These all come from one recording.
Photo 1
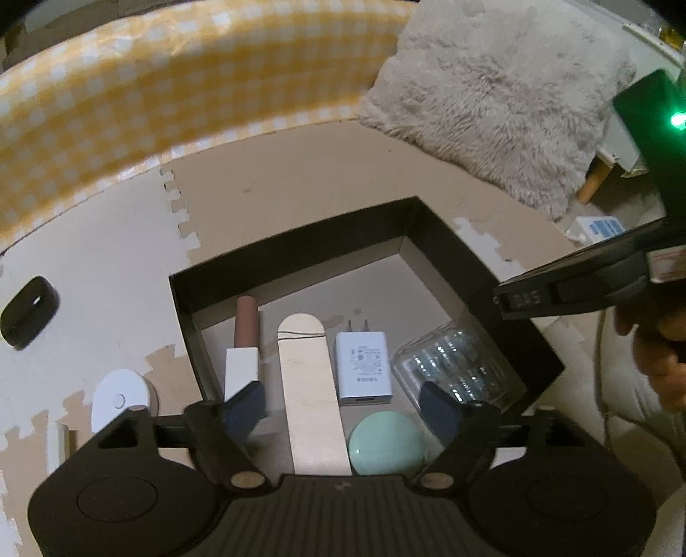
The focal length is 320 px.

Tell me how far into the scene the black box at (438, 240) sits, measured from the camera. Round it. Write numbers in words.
Twenty-four centimetres.
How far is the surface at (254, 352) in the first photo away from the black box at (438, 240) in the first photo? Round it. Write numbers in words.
Sixteen centimetres.
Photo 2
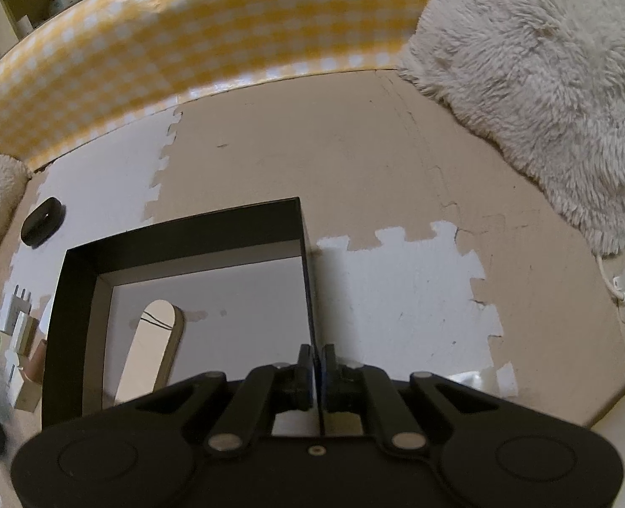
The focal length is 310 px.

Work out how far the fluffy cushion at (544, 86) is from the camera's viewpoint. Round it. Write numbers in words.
Nineteen centimetres.
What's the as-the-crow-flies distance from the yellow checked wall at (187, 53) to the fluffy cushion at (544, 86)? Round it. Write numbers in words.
Forty-one centimetres.
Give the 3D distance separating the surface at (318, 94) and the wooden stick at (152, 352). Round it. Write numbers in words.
Thirty-four centimetres.
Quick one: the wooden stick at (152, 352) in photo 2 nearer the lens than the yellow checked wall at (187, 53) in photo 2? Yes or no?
Yes.
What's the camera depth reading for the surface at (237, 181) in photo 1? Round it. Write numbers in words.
Thirty-five centimetres.
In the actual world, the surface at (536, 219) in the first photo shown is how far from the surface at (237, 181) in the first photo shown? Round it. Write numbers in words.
Forty centimetres.
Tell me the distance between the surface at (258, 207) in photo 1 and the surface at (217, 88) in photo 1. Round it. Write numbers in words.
Nineteen centimetres.
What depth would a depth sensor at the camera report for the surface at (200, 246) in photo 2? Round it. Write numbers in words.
Twenty-two centimetres.
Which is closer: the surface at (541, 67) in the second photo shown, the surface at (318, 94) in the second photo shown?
The surface at (541, 67) in the second photo shown.
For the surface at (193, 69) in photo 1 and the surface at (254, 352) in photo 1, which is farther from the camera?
The surface at (193, 69) in photo 1.
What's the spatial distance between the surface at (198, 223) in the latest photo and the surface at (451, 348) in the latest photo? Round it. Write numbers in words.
Twenty centimetres.
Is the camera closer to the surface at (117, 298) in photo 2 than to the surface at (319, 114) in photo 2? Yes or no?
Yes.
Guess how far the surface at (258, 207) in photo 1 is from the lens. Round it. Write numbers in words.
Thirty-two centimetres.
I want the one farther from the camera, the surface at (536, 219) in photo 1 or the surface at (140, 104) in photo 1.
The surface at (536, 219) in photo 1.
